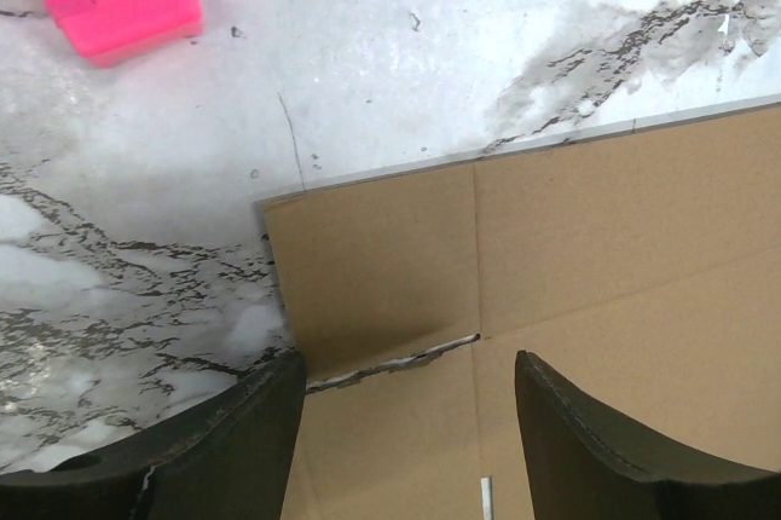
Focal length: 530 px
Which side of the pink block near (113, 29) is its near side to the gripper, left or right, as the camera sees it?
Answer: right
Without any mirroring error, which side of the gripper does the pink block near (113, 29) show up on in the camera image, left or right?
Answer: left
